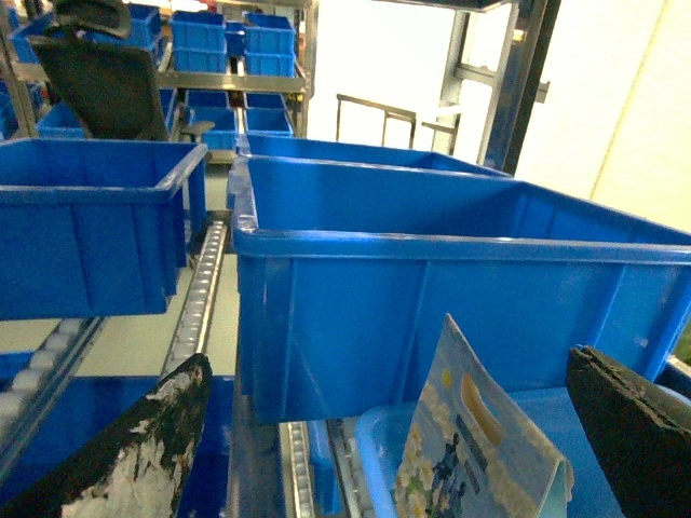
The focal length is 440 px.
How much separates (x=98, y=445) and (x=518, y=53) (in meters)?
0.904

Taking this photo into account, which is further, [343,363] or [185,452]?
[343,363]

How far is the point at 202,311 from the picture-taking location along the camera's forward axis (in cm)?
61.2

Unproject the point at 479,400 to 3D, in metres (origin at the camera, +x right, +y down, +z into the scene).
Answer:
(0.066, 0.072, 0.236)

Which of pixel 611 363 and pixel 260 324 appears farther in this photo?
pixel 260 324

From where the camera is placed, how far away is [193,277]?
2.312ft

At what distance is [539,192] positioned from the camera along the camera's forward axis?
67.9 centimetres

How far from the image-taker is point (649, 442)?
0.252ft

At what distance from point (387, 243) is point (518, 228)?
0.477 m

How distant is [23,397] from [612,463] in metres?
0.512

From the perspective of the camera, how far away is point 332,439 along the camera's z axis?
1.298ft

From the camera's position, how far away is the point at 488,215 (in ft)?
2.398

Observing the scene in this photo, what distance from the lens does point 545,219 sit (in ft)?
2.177

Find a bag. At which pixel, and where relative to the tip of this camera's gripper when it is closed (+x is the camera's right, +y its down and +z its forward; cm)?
[475,453], offset (5.6, 7.9, 13.7)

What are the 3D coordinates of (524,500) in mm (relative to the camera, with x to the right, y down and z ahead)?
(74, 104, 194)

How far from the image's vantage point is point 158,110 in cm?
155.3

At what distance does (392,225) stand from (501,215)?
194 mm

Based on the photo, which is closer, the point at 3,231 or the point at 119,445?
the point at 119,445
